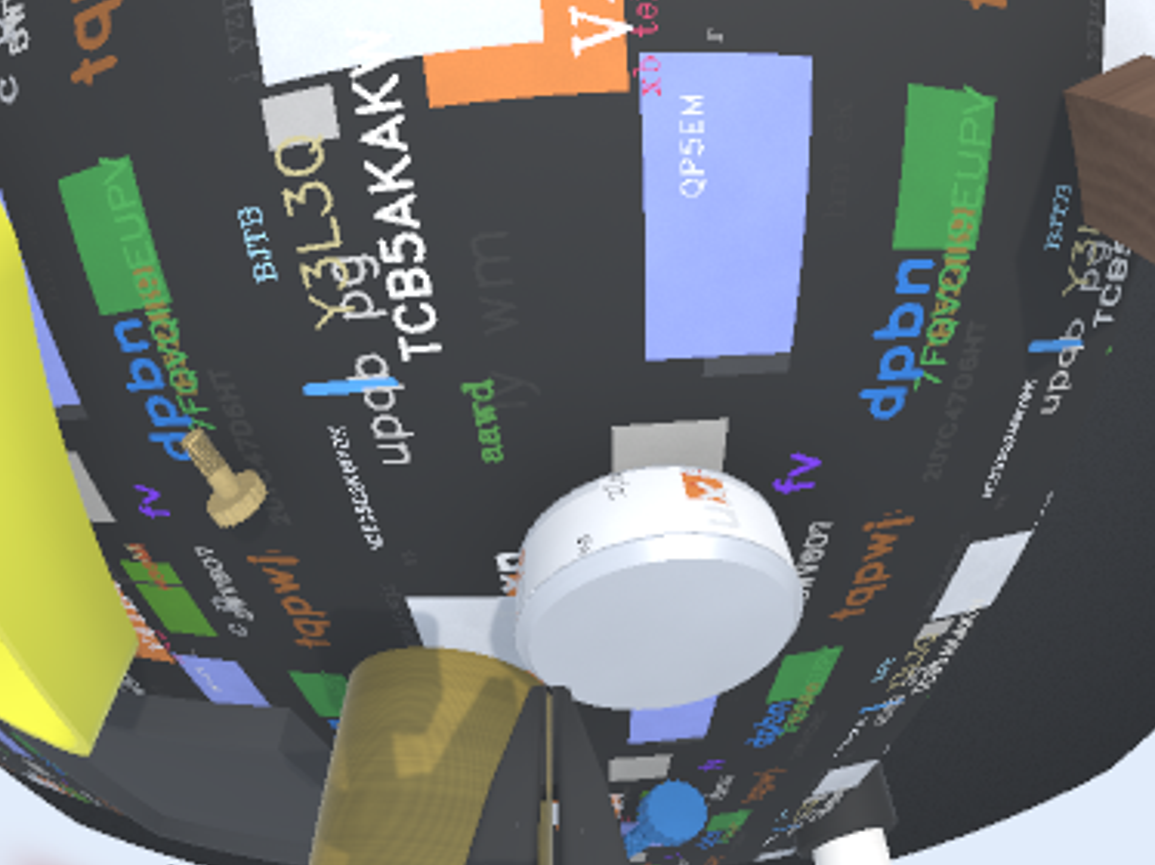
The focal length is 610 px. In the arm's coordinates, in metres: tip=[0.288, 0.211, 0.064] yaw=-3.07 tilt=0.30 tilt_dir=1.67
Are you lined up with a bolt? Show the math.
Bolt: pixel (230, 489)
Going straight down, the gripper lands at: (549, 632)
Gap right in the picture ~ -0.093 m
Gap up in the picture ~ 0.029 m
Picture right, in the arm's axes = (cos(yaw), sin(yaw)) = (cos(-3.07), sin(-3.07)) = (-0.997, -0.072)
Picture up, in the arm's axes = (-sin(yaw), cos(yaw)) = (0.072, -0.997)
Move = gap right * picture right + gap up * picture up = -0.093 * (-0.997, -0.072) + 0.029 * (0.072, -0.997) = (0.095, -0.022) m
Target = tip + move = (0.288, 0.211) + (0.095, -0.022) = (0.383, 0.189) m
Length of the move = sqrt(0.095**2 + (-0.022)**2) = 0.098 m
Lined up (within 0.02 m)? 0.098 >= 0.02, so no
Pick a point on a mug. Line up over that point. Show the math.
Mug: pixel (418, 780)
Going straight down, the gripper lands at: (549, 632)
Gap right in the picture ~ -0.044 m
Gap up in the picture ~ -0.062 m
Picture right, in the arm's axes = (cos(yaw), sin(yaw)) = (cos(-3.07), sin(-3.07)) = (-0.997, -0.072)
Picture up, in the arm's axes = (-sin(yaw), cos(yaw)) = (0.072, -0.997)
Move = gap right * picture right + gap up * picture up = -0.044 * (-0.997, -0.072) + (-0.062) * (0.072, -0.997) = (0.039, 0.065) m
Target = tip + move = (0.288, 0.211) + (0.039, 0.065) = (0.327, 0.276) m
Length of the move = sqrt(0.039**2 + 0.065**2) = 0.076 m
Lined up before moving (within 0.02 m)? 0.076 >= 0.02, so no
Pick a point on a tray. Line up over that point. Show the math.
Tray: pixel (208, 770)
Going straight down, the gripper lands at: (549, 632)
Gap right in the picture ~ -0.231 m
Gap up in the picture ~ -0.249 m
Picture right, in the arm's axes = (cos(yaw), sin(yaw)) = (cos(-3.07), sin(-3.07)) = (-0.997, -0.072)
Picture up, in the arm's axes = (-sin(yaw), cos(yaw)) = (0.072, -0.997)
Move = gap right * picture right + gap up * picture up = -0.231 * (-0.997, -0.072) + (-0.249) * (0.072, -0.997) = (0.212, 0.265) m
Target = tip + move = (0.288, 0.211) + (0.212, 0.265) = (0.500, 0.476) m
Length of the move = sqrt(0.212**2 + 0.265**2) = 0.339 m
Lined up before moving (within 0.02 m)? 0.339 >= 0.02, so no
